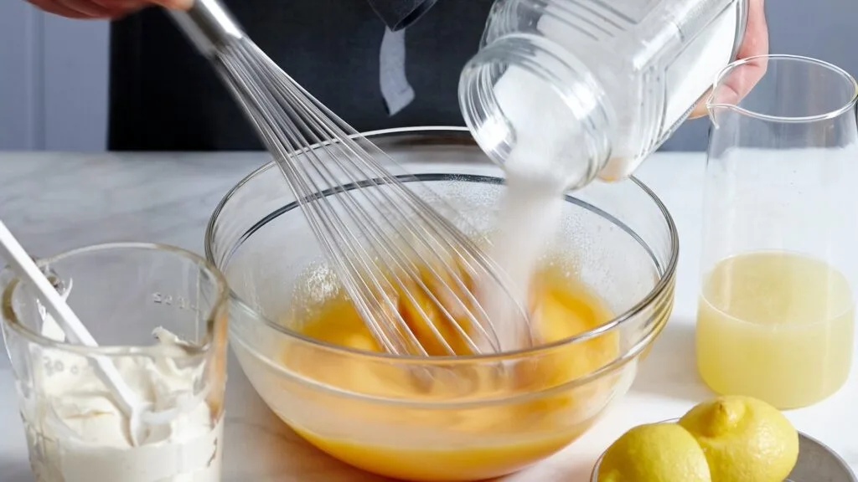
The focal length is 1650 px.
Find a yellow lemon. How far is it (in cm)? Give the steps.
Location: (654, 456)
Endpoints: (602, 458), (705, 455)
Span in pixels = √((705 − 602)² + (458 − 455)²) = 103 px
True span ≈ 5.3 cm
Distance = focal length × true span ÷ span in pixels = 1650 × 5.3 ÷ 103 = 84.9 cm
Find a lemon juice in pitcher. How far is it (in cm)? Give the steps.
Location: (776, 329)
Endpoints: (700, 301), (851, 354)
Span in pixels = √((851 − 700)² + (354 − 301)²) = 160 px
True span ≈ 9.4 cm
Distance = focal length × true span ÷ span in pixels = 1650 × 9.4 ÷ 160 = 96.9 cm
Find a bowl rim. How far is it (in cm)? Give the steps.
Location: (465, 359)
Endpoints: (208, 253), (657, 298)
Span in pixels = √((657 − 208)² + (298 − 253)²) = 451 px
True span ≈ 24.1 cm
Distance = focal length × true span ÷ span in pixels = 1650 × 24.1 ÷ 451 = 88.2 cm
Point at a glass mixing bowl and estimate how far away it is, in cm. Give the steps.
Location: (453, 423)
Endpoints: (230, 328), (669, 314)
Span in pixels = √((669 − 230)² + (328 − 314)²) = 439 px
True span ≈ 24.0 cm
Distance = focal length × true span ÷ span in pixels = 1650 × 24.0 ÷ 439 = 90.2 cm
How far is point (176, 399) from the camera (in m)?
0.805
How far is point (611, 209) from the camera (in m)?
1.024
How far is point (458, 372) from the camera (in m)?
0.837
